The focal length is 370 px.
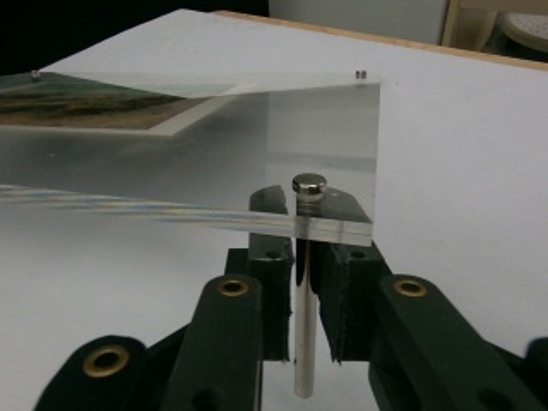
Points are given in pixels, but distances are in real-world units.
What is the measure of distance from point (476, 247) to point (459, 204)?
0.027m

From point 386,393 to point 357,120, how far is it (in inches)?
8.13

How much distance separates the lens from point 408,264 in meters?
0.165

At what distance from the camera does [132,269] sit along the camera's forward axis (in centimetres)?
17.8

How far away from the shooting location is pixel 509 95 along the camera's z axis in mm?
253

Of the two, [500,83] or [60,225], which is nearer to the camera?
[60,225]

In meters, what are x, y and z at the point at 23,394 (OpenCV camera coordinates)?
(-0.096, 0.073, 0.140)

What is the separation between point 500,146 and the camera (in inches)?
8.49

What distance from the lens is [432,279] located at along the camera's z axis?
6.23 inches

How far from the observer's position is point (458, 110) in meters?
0.245

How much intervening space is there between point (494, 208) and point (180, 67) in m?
0.282

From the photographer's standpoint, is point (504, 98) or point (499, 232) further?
point (504, 98)

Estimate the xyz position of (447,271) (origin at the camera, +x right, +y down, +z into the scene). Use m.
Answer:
(0.074, 0.028, 0.160)

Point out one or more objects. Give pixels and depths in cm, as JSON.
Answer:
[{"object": "cap", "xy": [310, 184], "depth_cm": 9.4}]

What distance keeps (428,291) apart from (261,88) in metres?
0.255

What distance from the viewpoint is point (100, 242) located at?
7.62 inches

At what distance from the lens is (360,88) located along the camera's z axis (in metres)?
0.279

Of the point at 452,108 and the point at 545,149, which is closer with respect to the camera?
the point at 545,149
